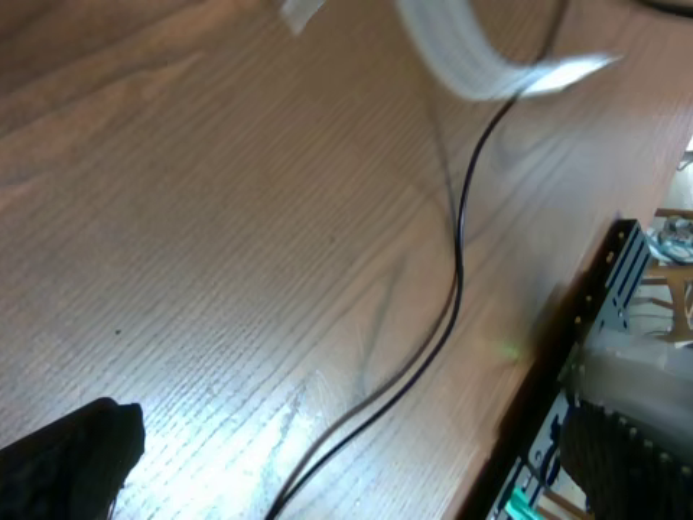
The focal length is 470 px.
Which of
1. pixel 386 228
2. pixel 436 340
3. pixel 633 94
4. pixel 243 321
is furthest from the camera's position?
pixel 633 94

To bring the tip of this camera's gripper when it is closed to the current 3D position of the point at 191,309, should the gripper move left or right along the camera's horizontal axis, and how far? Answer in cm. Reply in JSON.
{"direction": "left", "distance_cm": 8.4}

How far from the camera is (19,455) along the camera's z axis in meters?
0.070

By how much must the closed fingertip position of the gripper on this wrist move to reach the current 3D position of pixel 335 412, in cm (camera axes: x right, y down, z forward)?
(-0.8, 6.7, 21.6)

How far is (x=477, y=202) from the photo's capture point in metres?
0.386

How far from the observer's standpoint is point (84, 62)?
0.726 ft

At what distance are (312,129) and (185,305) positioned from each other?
0.430ft

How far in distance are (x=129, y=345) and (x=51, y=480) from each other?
17.4cm

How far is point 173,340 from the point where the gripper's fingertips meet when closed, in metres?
0.180

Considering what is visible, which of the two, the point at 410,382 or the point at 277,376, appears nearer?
the point at 277,376

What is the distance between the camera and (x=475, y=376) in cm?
39.2

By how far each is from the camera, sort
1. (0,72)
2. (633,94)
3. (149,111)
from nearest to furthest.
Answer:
(0,72)
(149,111)
(633,94)

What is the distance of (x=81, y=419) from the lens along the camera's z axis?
0.272 feet

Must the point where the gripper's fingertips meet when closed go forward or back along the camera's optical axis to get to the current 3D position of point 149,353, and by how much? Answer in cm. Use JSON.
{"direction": "forward", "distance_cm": 14.7}

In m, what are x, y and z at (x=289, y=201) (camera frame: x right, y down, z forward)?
(-0.034, -0.035, 0.286)

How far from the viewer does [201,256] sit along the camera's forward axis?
0.256 m

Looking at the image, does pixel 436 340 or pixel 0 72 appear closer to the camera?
pixel 0 72

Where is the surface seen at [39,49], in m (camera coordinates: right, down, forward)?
(-0.138, -0.094, 0.211)

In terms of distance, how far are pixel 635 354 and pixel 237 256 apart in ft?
1.109

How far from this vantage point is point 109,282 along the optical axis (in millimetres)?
230

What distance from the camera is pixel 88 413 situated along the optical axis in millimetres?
85

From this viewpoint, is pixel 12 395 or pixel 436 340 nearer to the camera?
pixel 12 395

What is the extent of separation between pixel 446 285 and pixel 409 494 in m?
0.162

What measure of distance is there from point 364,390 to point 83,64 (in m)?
0.250

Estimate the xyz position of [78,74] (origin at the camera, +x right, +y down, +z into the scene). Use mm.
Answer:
(-125, -87, 220)

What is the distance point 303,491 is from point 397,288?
14.8 centimetres

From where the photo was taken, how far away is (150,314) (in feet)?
0.795
